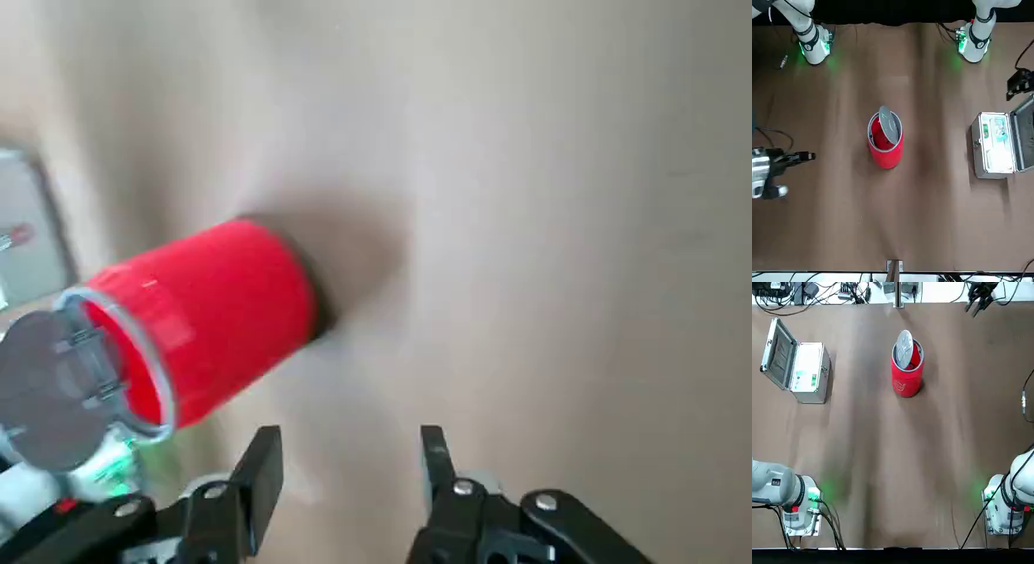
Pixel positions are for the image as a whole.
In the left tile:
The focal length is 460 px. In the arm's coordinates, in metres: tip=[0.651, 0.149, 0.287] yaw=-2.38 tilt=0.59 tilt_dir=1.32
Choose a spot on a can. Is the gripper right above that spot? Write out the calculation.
Can: pixel (217, 312)
Where the gripper would land: (537, 227)
Gap right in the picture ≈ -0.254 m
Gap up in the picture ≈ -0.087 m
Picture right, in the arm's axes = (cos(yaw), sin(yaw)) = (cos(-2.38), sin(-2.38)) = (-0.724, -0.690)
Picture up, in the arm's axes = (-sin(yaw), cos(yaw)) = (0.690, -0.724)
Move = gap right × picture right + gap up × picture up = -0.254 × (-0.724, -0.690) + (-0.087) × (0.690, -0.724) = (0.124, 0.238) m
Target = tip + move = (0.651, 0.149) + (0.124, 0.238) = (0.775, 0.387) m
Distance to move = √(0.124² + 0.238²) = 0.268 m
Lined up (within 0.02 m)? 0.268 ≥ 0.02, so no
